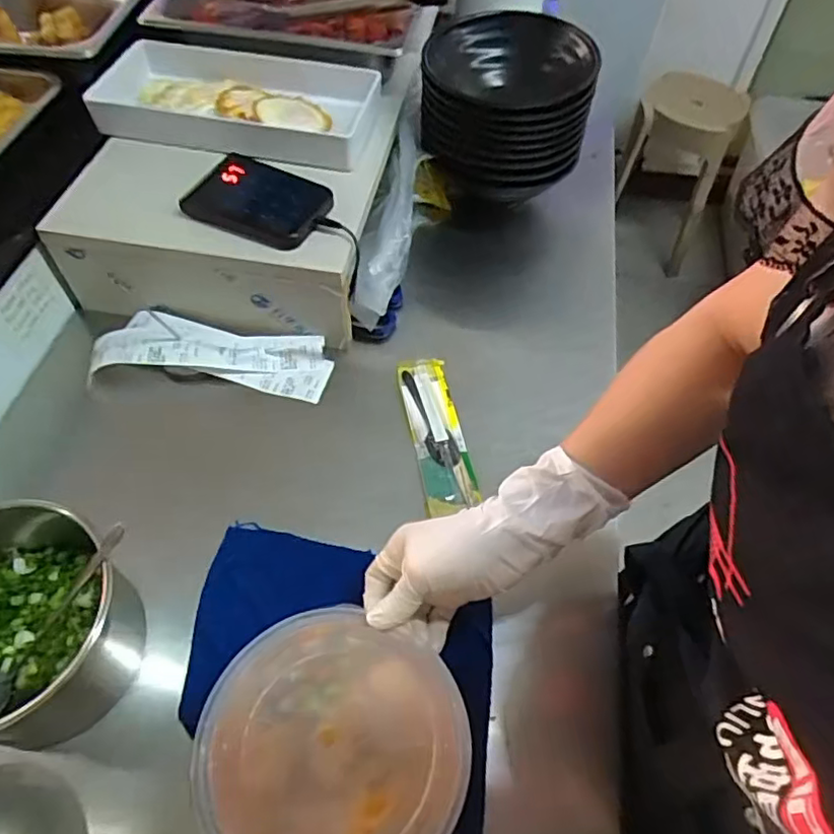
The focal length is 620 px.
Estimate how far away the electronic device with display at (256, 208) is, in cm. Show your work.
Opposite edges: (195, 185), (316, 228)
Actual size ≈ 12.6 cm
Size in pixels = √((316 − 195)² + (228 − 185)²) = 128 px
Depth = focal length × actual size ÷ size in pixels = 620 × 12.6 ÷ 128 = 61.0 cm
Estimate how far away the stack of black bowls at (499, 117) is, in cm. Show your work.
Opposite edges: (510, 10), (510, 201)
Actual size ≈ 22.2 cm
Size in pixels = 201 − 10 = 191 px
Depth = focal length × actual size ÷ size in pixels = 620 × 22.2 ÷ 191 = 72.1 cm
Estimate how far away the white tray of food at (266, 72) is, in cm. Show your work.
Opposite edges: (90, 85), (373, 128)
Actual size ≈ 31.5 cm
Size in pixels = √((373 − 90)² + (128 − 85)²) = 286 px
Depth = focal length × actual size ÷ size in pixels = 620 × 31.5 ÷ 286 = 68.3 cm
